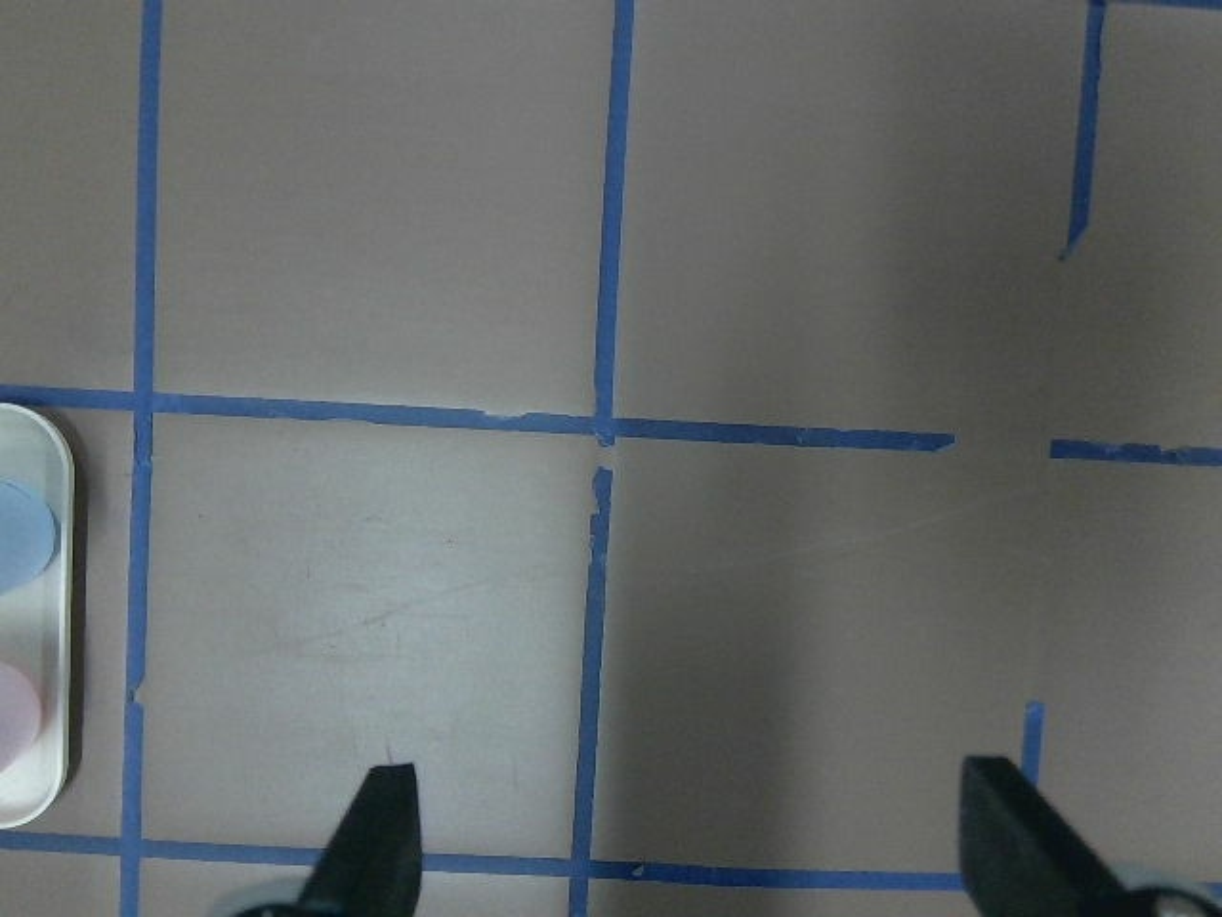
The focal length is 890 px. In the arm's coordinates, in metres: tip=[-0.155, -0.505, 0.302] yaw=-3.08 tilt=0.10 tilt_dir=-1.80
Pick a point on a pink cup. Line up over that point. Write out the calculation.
Pink cup: pixel (20, 698)
Where the gripper would land: (628, 562)
Offset right in the image ≈ -0.314 m
Offset up in the image ≈ -0.061 m
Image right, in the arm's axes = (cos(yaw), sin(yaw)) = (cos(-3.08), sin(-3.08)) = (-0.998, -0.062)
Image up, in the arm's axes = (-sin(yaw), cos(yaw)) = (0.062, -0.998)
Move = offset right × image right + offset up × image up = -0.314 × (-0.998, -0.062) + (-0.061) × (0.062, -0.998) = (0.310, 0.080) m
Target = tip + move = (-0.155, -0.505) + (0.310, 0.080) = (0.155, -0.425) m
Length of the move = √(0.310² + 0.080²) = 0.320 m
Lined up already (within 0.02 m)? 0.320 ≥ 0.02, so no
